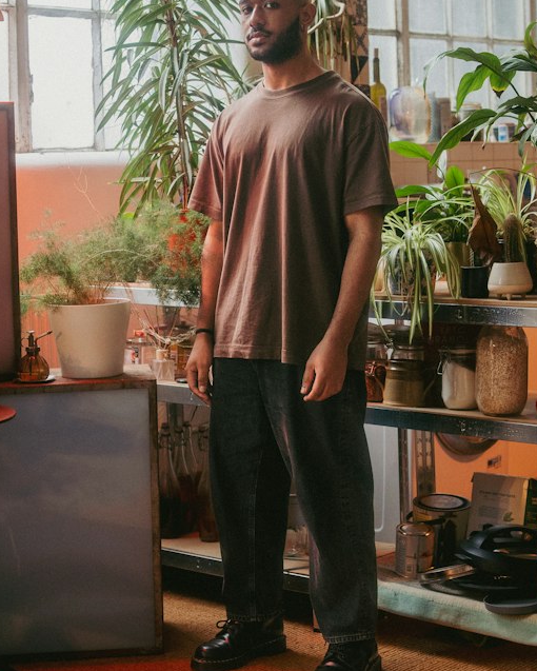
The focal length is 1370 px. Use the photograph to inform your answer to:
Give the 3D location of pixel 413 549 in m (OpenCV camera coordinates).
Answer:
(0.39, 0.58, 3.77)

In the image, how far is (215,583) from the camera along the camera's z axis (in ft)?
14.0

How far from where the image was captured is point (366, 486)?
3399 mm

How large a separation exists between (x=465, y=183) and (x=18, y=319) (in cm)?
127

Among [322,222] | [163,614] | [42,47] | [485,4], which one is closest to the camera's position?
[322,222]

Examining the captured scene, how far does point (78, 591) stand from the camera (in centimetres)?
365

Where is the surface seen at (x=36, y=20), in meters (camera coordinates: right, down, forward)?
(-0.82, -1.11, 4.77)

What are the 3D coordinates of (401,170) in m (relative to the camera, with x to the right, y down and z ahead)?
(0.55, -0.68, 5.59)

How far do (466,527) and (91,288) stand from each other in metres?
1.25

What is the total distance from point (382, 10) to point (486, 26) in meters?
0.84

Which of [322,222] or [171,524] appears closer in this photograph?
[322,222]

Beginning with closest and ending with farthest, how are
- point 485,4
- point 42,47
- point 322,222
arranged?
point 322,222 < point 42,47 < point 485,4

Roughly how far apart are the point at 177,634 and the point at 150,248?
1084mm

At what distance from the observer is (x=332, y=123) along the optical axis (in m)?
3.26

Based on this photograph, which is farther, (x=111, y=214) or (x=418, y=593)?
(x=111, y=214)

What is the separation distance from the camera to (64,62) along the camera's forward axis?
486 centimetres

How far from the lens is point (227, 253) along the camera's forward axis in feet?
11.3

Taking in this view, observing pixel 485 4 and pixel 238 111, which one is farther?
pixel 485 4

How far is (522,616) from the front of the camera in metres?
3.41

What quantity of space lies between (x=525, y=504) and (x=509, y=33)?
378 centimetres

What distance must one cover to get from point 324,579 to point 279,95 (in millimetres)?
1196

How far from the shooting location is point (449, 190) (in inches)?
149

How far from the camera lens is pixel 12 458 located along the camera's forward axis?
3.60m
